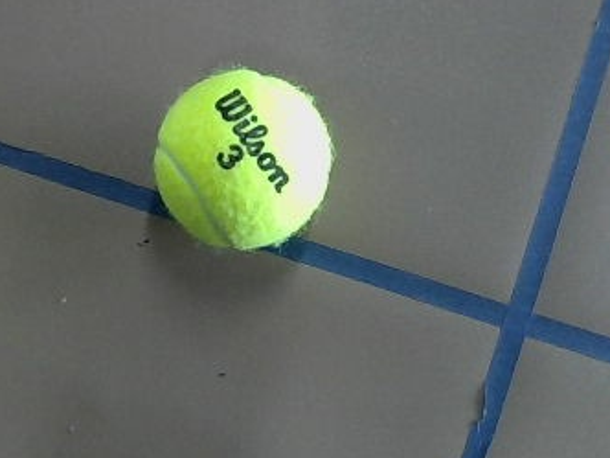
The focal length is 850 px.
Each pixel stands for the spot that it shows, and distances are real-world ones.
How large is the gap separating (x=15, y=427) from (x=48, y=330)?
0.141 ft

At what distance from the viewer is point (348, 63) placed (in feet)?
1.203

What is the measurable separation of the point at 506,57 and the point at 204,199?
0.151 metres

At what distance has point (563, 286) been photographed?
0.361 meters

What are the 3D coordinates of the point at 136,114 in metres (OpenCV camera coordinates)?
(-0.073, -0.050, 0.365)

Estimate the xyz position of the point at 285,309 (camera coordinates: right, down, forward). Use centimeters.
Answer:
(-0.8, 3.4, 35.9)

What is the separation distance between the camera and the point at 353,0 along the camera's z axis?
36.9 cm

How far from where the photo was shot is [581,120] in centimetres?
36.5

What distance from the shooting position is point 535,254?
361 millimetres

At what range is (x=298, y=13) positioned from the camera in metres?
0.368

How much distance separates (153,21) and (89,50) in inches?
1.22

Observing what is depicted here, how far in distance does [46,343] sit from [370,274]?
0.140 meters

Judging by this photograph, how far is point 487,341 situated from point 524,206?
58 millimetres

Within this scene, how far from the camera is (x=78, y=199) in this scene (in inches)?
14.24

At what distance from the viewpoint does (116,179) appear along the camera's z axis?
14.25 inches

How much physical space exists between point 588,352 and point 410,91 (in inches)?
5.18

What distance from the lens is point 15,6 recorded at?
14.47 inches

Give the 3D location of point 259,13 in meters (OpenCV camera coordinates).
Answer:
(-0.020, -0.094, 0.368)
